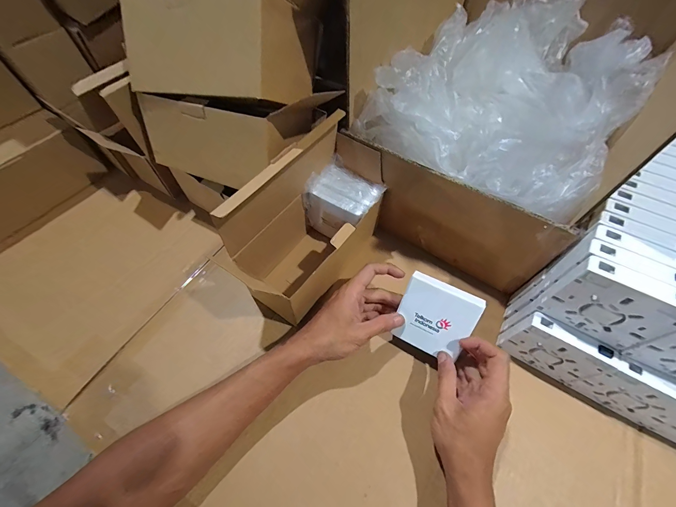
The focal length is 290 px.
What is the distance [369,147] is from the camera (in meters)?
0.378

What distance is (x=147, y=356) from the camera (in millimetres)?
376

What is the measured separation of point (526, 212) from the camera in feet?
1.046

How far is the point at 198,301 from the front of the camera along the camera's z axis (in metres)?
0.423

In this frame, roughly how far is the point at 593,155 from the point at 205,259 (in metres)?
0.510

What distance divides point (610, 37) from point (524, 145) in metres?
0.160

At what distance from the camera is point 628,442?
33.5cm

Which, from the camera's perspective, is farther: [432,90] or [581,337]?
[432,90]

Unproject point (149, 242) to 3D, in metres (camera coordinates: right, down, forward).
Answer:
(-0.309, -0.017, 0.478)

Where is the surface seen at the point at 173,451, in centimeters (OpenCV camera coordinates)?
(-15.4, 18.5, 27.3)

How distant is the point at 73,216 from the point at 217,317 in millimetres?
337

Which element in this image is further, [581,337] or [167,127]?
[167,127]

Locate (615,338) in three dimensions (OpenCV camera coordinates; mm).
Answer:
(282, 87, 297)

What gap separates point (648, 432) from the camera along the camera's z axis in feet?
1.120

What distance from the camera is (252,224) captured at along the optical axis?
350 mm

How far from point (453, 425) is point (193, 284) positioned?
384 mm

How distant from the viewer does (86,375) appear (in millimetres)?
360

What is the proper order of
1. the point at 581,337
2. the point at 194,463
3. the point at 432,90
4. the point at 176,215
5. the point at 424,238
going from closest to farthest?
1. the point at 194,463
2. the point at 581,337
3. the point at 432,90
4. the point at 424,238
5. the point at 176,215

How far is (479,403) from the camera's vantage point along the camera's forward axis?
0.289 metres

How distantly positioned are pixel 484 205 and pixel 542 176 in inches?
2.44

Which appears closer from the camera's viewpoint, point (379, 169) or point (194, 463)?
point (194, 463)

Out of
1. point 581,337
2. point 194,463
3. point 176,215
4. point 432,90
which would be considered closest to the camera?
point 194,463

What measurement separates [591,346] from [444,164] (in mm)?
252
